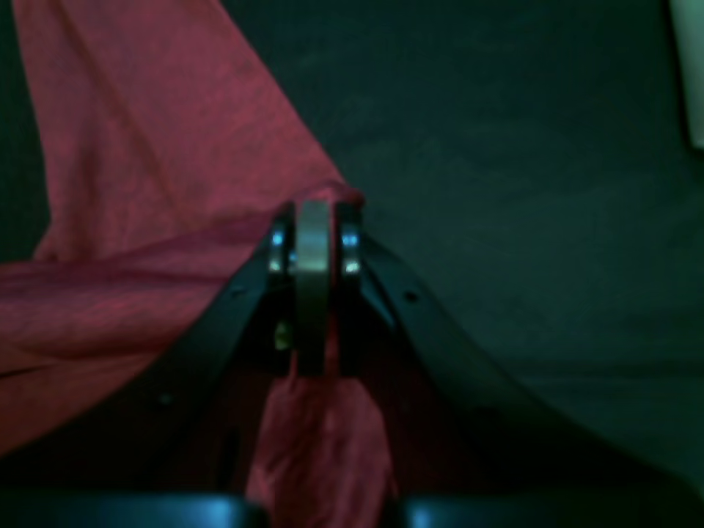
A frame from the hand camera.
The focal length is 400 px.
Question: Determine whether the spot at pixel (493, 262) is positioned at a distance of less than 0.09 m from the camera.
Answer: No

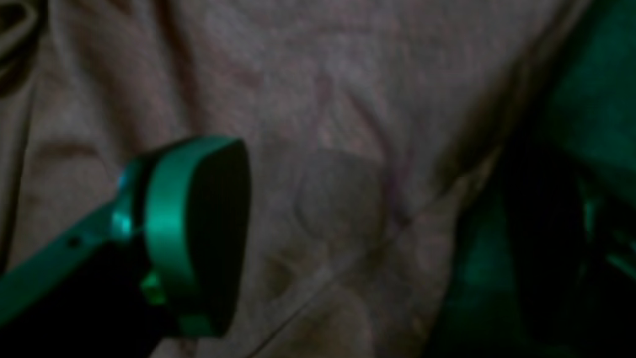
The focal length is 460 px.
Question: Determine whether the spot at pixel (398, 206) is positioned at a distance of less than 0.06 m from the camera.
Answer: No

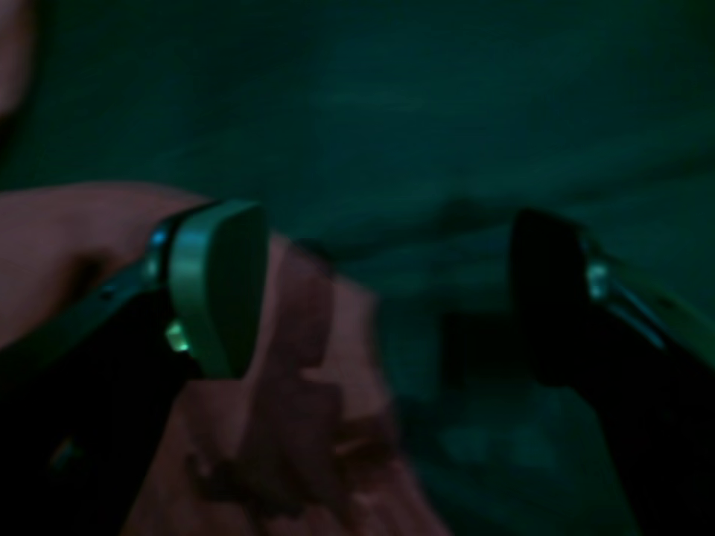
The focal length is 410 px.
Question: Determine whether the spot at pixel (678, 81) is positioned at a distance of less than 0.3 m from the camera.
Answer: Yes

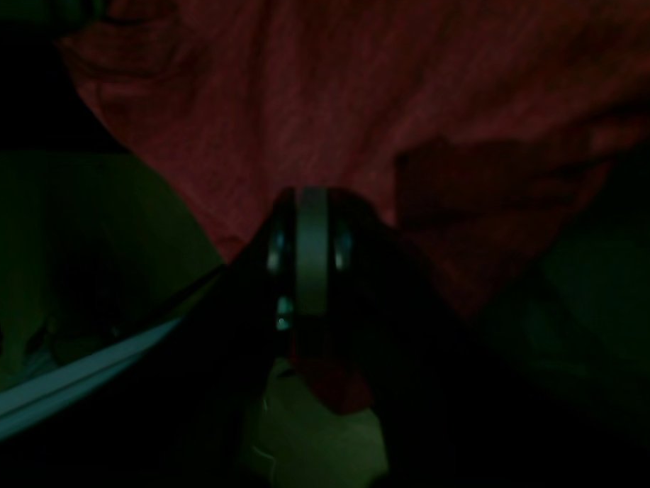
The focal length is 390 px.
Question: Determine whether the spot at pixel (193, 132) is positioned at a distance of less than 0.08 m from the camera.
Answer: No

